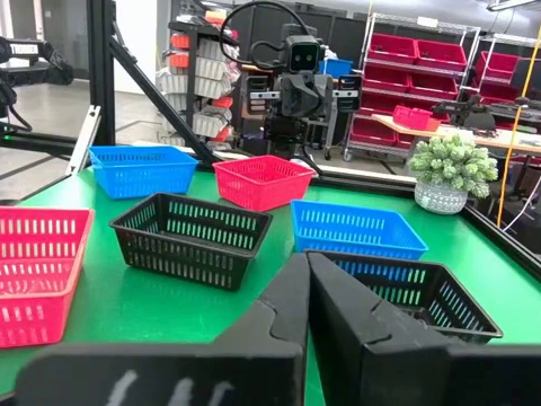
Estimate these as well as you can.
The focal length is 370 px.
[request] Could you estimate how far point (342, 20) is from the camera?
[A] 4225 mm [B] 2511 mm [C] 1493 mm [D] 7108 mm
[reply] A
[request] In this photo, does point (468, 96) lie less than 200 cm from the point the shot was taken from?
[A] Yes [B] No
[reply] B
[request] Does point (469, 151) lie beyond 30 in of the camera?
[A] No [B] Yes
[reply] A
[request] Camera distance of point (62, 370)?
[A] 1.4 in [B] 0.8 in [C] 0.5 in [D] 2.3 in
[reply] A
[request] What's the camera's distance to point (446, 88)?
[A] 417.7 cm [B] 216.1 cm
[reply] A
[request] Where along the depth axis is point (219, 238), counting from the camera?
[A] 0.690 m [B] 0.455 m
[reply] B
